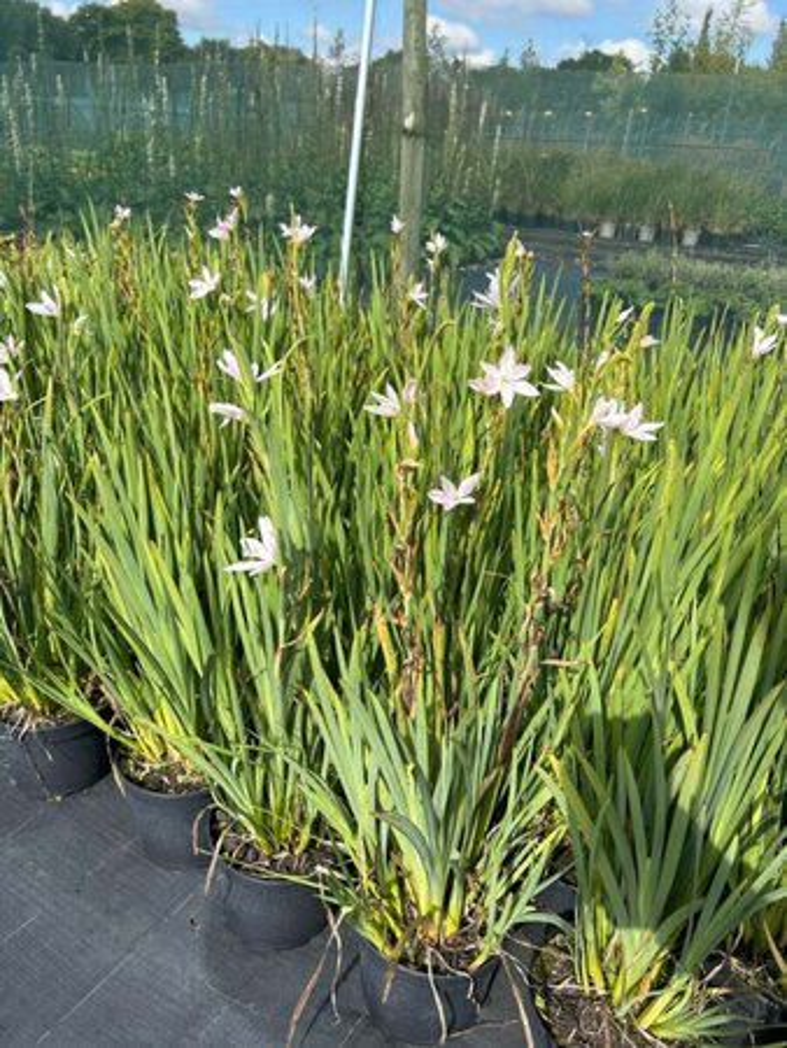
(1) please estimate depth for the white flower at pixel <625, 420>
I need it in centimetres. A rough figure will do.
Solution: ~138 centimetres
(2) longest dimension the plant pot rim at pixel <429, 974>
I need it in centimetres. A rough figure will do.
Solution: ~16 centimetres
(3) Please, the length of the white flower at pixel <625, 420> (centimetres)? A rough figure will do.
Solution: ~7 centimetres
